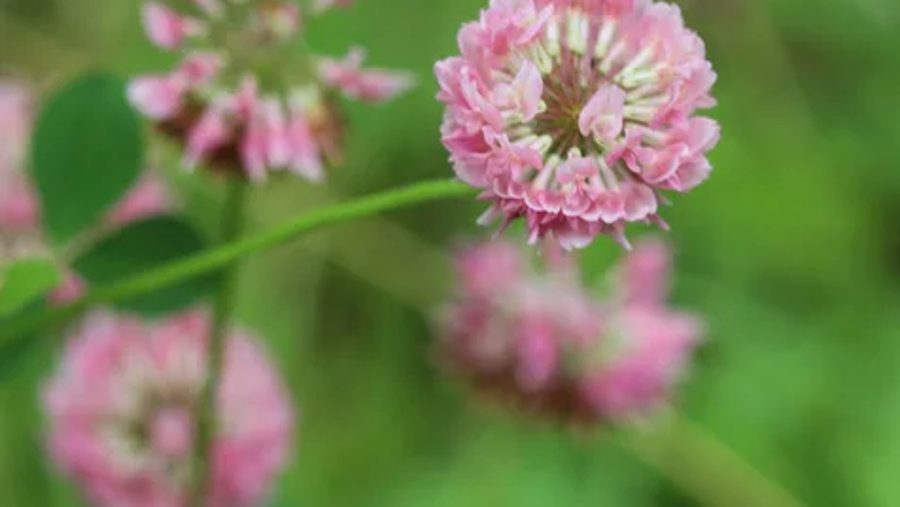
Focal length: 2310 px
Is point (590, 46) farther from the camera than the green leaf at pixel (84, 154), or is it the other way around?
The green leaf at pixel (84, 154).
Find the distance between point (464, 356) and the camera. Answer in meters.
0.224 m.
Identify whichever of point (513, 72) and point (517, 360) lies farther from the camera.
Point (517, 360).
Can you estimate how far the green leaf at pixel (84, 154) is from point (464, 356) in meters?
0.053 m.
